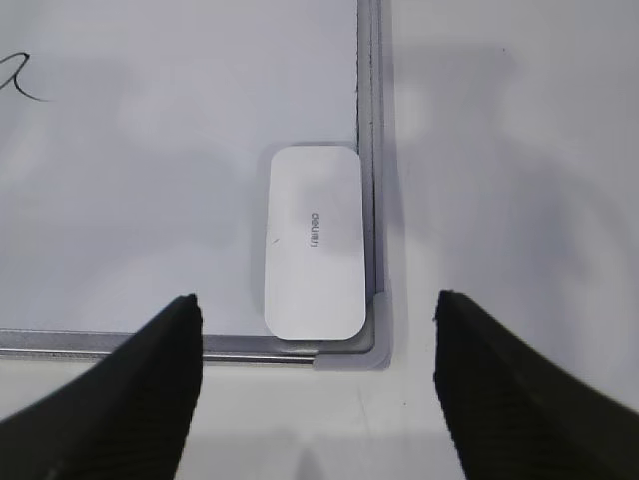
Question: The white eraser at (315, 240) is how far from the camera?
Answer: Roughly 31.7 centimeters.

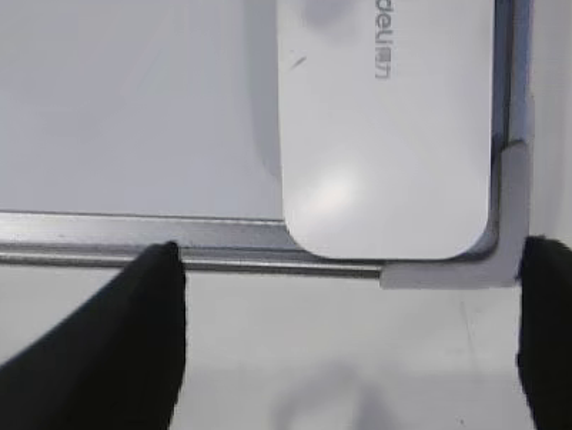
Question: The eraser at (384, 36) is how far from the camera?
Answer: Roughly 19.4 centimeters.

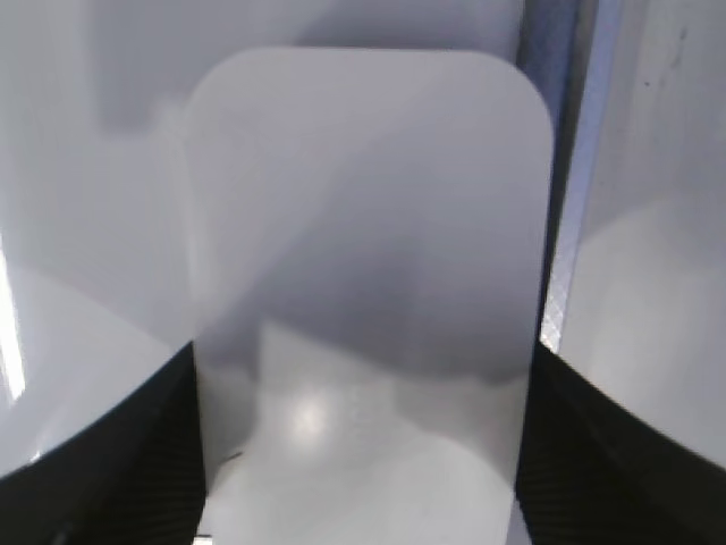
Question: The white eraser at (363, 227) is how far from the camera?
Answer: Roughly 9.6 centimeters.

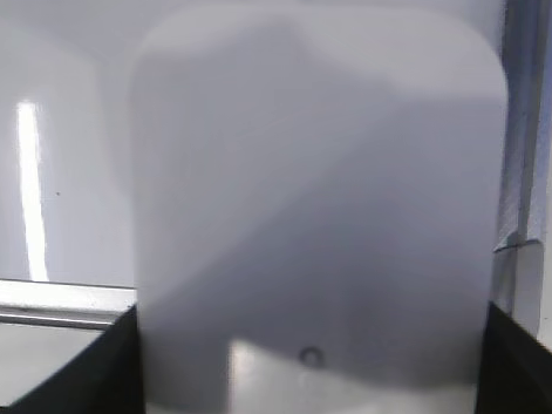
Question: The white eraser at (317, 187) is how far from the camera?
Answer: Roughly 9.5 centimeters.

